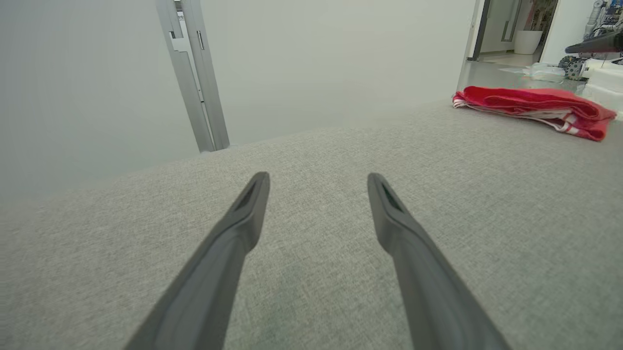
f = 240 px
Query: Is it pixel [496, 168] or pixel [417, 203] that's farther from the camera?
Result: Pixel [496, 168].
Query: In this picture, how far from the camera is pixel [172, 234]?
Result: ~0.156 meters.
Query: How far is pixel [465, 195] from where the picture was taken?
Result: ~0.178 meters.
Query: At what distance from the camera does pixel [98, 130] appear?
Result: ~0.472 meters.
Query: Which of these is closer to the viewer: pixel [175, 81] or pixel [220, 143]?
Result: Pixel [175, 81].
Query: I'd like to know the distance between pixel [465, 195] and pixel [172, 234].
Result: ~0.211 meters.
